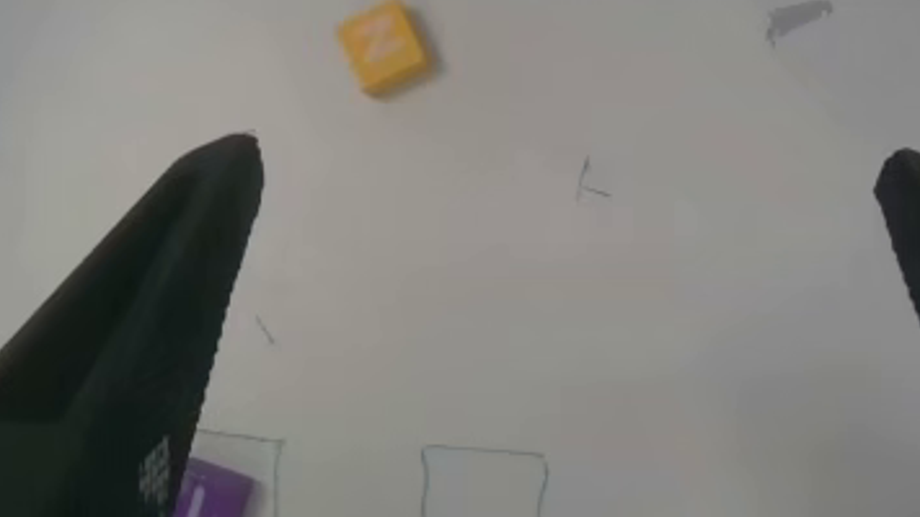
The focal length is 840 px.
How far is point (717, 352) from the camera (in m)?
0.329
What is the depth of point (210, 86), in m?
0.361
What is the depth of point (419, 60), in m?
0.336
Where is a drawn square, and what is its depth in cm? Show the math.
Location: (484, 482)
Edges: (422, 510), (541, 510)
Size in pixels = 541 - 422 = 119 px
True size ≈ 4.7 cm
Distance from the camera = focal length × true size / size in pixels = 840 × 4.7 / 119 = 33.2 cm
